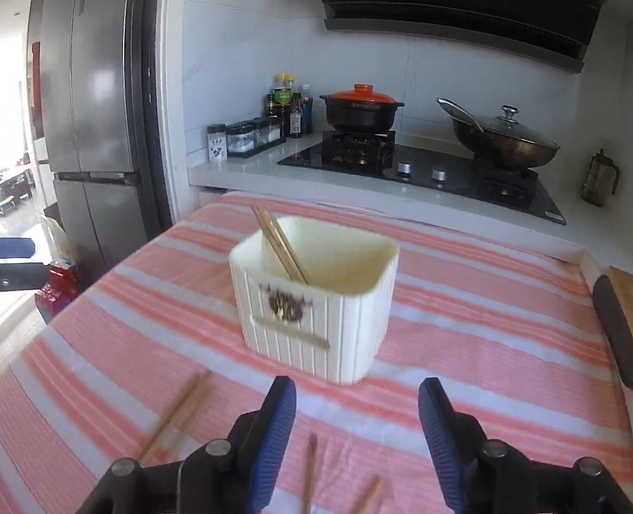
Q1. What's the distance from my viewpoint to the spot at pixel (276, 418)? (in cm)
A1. 9.3 centimeters.

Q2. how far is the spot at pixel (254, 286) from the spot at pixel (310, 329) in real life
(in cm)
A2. 7.2 centimeters.

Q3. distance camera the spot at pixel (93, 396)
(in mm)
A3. 319 millimeters.

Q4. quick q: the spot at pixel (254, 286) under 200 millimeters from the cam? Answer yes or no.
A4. No.

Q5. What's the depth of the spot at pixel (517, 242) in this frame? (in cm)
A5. 61.0 centimeters.

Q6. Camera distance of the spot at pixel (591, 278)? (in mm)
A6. 483 millimeters.

